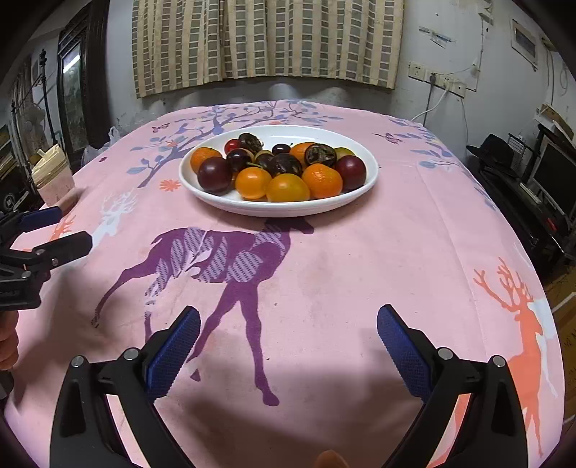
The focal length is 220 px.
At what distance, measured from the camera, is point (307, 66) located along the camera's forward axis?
0.747m

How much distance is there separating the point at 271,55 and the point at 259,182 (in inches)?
37.92

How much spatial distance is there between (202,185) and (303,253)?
134mm

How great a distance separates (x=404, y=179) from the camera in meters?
0.278

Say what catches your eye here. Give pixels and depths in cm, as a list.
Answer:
- pink cloth (360, 259): 18.2 cm
- white oval plate (223, 202): 18.4 cm

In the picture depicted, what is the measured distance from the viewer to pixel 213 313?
0.149 m

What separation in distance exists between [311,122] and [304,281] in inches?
16.90

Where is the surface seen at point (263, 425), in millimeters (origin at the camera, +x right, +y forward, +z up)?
(-15, 94, -102)

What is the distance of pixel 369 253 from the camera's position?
0.186 metres

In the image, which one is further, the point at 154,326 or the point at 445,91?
the point at 445,91

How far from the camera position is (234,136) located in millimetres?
334

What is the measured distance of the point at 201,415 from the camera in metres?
0.095

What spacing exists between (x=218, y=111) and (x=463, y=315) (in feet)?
2.326

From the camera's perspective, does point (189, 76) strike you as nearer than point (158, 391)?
No

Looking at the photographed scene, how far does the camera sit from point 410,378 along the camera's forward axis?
0.067 meters

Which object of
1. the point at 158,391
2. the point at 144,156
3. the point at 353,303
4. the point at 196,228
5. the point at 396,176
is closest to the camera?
the point at 158,391

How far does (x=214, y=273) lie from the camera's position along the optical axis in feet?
0.572

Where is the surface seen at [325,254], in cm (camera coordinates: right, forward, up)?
(3.1, 18.7, -0.8)
